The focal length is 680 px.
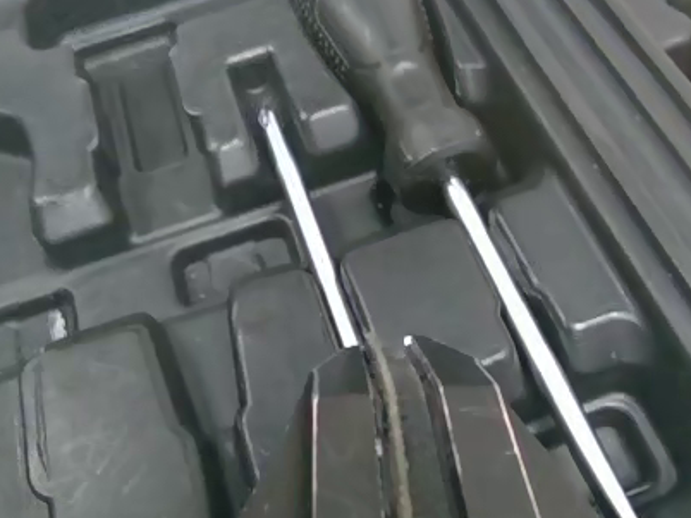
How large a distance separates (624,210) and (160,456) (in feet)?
0.253

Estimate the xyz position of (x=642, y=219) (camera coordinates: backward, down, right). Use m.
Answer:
(-0.097, -0.006, 0.043)

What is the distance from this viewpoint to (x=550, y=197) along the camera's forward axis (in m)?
0.107

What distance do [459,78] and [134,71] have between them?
71mm

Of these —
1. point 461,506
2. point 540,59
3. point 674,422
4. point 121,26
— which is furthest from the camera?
point 121,26

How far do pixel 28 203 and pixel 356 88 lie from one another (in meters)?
0.068

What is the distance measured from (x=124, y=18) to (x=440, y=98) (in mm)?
81

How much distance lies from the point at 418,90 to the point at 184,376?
6.2cm

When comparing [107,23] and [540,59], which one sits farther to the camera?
[107,23]

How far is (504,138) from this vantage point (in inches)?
4.69

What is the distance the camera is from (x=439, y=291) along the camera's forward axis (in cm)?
10.3

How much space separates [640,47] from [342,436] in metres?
0.079

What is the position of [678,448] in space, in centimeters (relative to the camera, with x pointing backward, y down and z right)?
(-9.0, 2.6, 4.5)

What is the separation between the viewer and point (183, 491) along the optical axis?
0.092 m

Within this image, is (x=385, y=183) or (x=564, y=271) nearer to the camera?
(x=564, y=271)

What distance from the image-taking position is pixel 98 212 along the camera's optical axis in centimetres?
12.5

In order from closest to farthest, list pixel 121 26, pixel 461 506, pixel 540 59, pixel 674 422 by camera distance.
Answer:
pixel 461 506 < pixel 674 422 < pixel 540 59 < pixel 121 26

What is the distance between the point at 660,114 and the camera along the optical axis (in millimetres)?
102

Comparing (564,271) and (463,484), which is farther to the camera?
(564,271)

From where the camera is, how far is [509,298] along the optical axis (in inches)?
3.96

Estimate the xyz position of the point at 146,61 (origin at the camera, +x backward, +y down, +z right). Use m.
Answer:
(-0.148, -0.043, -0.043)

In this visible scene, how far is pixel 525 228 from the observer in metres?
0.105

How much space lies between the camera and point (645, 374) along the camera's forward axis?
0.315 ft
